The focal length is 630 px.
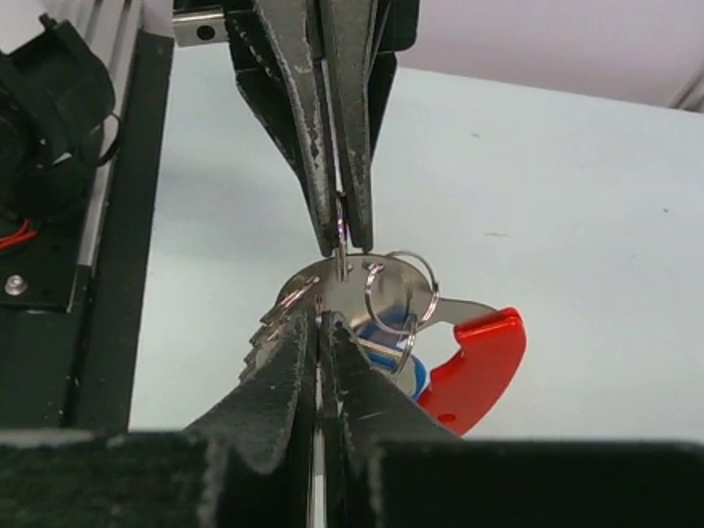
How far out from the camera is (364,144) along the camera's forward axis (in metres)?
0.163

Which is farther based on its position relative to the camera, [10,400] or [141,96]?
[141,96]

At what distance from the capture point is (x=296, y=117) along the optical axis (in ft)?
0.524

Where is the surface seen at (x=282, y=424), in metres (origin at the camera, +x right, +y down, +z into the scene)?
(-0.009, 0.021, 0.082)

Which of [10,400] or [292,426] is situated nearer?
[292,426]

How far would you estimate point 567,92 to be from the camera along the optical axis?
86.0 cm

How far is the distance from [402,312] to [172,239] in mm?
361

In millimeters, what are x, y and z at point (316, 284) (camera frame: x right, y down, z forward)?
(-10, 5, 173)

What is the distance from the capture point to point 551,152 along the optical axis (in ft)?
2.312

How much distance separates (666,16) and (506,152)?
30.6 cm

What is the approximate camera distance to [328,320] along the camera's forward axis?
13.6 centimetres

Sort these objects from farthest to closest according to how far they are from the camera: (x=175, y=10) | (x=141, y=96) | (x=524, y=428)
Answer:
1. (x=141, y=96)
2. (x=524, y=428)
3. (x=175, y=10)

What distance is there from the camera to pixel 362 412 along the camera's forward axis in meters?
0.087

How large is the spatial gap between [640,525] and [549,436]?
49.2 cm

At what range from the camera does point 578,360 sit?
54.1 centimetres

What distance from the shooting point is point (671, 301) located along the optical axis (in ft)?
2.013

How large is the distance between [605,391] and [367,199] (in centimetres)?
43.5

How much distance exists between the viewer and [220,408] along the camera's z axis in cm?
8.8

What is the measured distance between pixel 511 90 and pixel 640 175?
0.179 m

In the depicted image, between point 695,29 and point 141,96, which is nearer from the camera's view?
point 141,96

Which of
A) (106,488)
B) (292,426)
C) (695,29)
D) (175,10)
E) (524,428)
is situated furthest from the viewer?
(695,29)

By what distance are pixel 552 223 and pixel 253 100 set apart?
0.494 metres

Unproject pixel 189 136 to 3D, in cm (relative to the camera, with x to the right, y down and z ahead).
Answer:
(-15.4, -12.0, 58.3)
